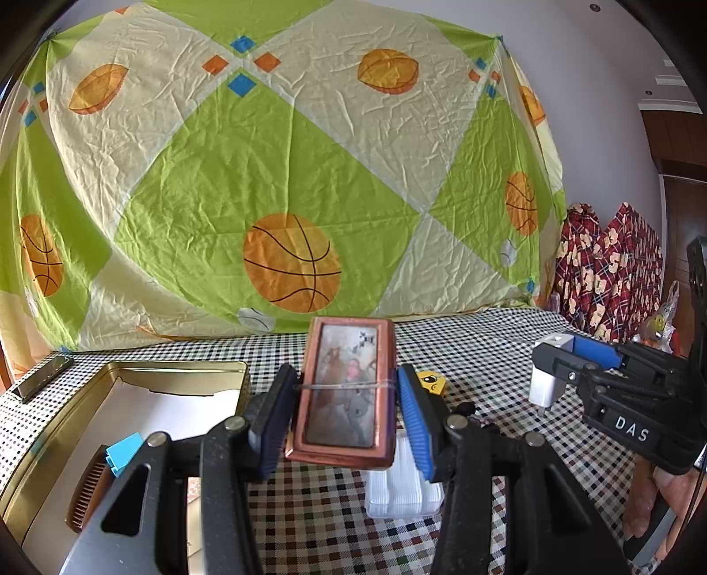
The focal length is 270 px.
distance camera pixel (372, 302)
I need it in m. Reply in plain English.
Answer: About 0.472 meters from the camera.
distance camera the adapter at (548, 376)
I need it in m. Reply in plain English.
Answer: About 0.140 meters from the camera.
distance camera the basketball-print sheet at (283, 177)
I need it in m. Reply in plain English.
Answer: About 0.371 meters from the camera.
distance camera the white plastic case at (404, 484)
I need it in m. Reply in plain English.
Answer: About 0.156 meters from the camera.
distance camera pixel (142, 340)
I need it in m. Reply in plain English.
Answer: About 0.383 meters from the camera.
distance camera pixel (481, 412)
I need it in m. Reply in plain English.
Answer: About 0.252 meters from the camera.
For pixel (330, 424) and pixel (248, 357), which is farther from the camera? Reply in plain English.
Answer: Pixel (248, 357) is deeper.
